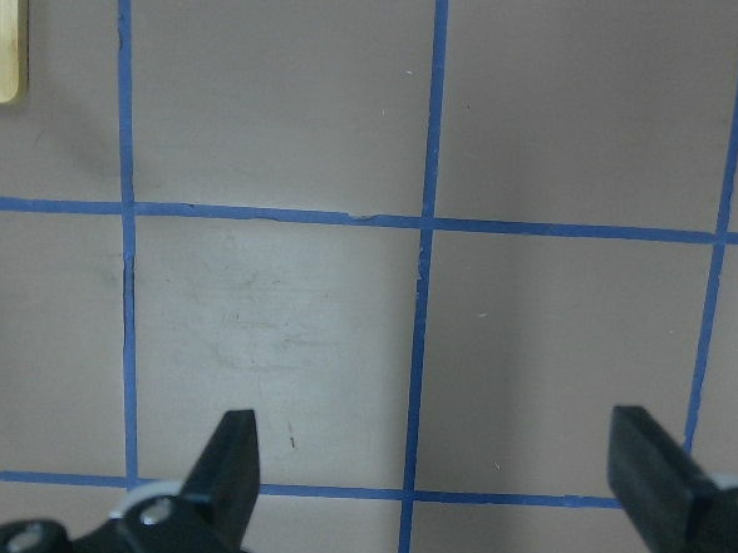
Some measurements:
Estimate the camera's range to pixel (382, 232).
475 mm
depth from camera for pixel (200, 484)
111 mm
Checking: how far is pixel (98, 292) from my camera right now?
488 mm
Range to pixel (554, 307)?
481 mm
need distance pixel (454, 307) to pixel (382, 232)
87 mm
